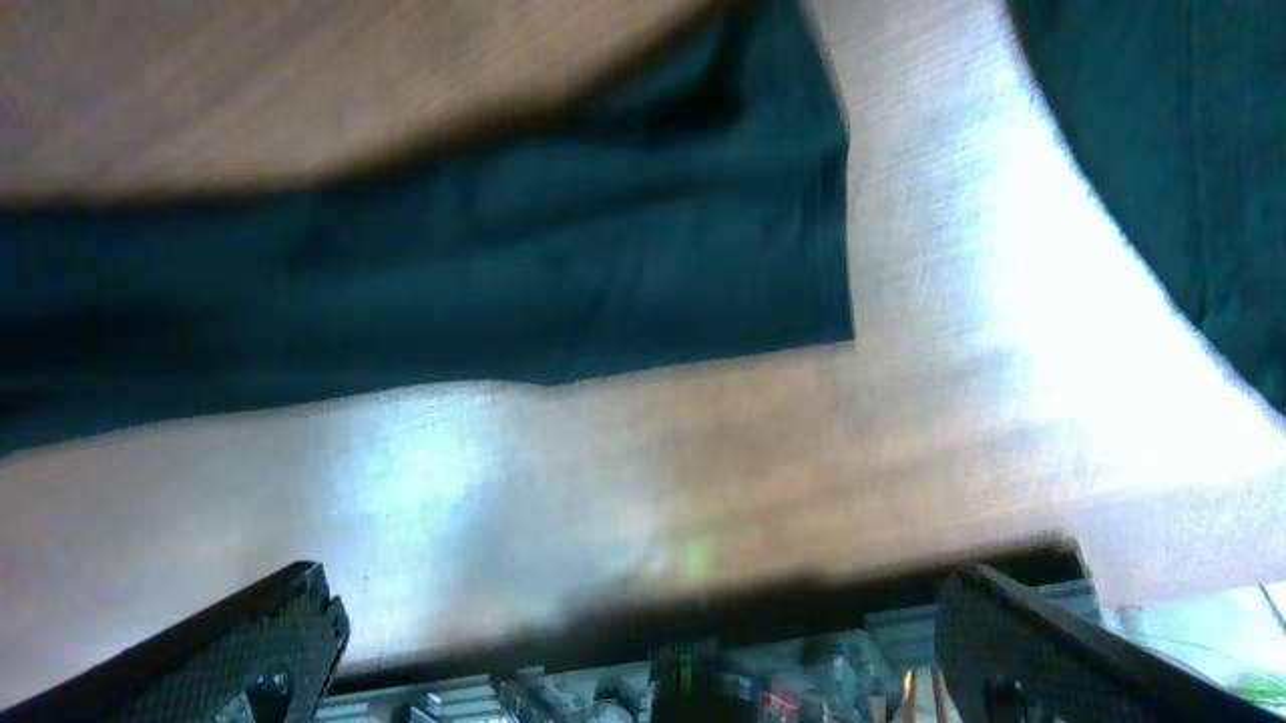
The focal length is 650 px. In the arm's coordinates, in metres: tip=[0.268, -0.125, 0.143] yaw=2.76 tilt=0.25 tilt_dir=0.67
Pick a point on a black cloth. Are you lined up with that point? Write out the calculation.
Black cloth: pixel (609, 244)
Spot straight below the gripper: (696, 195)
Gap right in the picture ≈ -0.030 m
Gap up in the picture ≈ -0.020 m
Picture right, in the arm's axes = (cos(yaw), sin(yaw)) = (cos(2.76), sin(2.76)) = (-0.928, 0.372)
Picture up, in the arm's axes = (-sin(yaw), cos(yaw)) = (-0.372, -0.928)
Move = gap right · picture right + gap up · picture up = -0.030 · (-0.928, 0.372) + (-0.020) · (-0.372, -0.928) = (0.035, 0.007) m
Target = tip + move = (0.268, -0.125) + (0.035, 0.007) = (0.303, -0.118) m
Distance to move = √(0.035² + 0.007²) = 0.036 m
Lined up (within 0.02 m)? 0.036 ≥ 0.02, so no
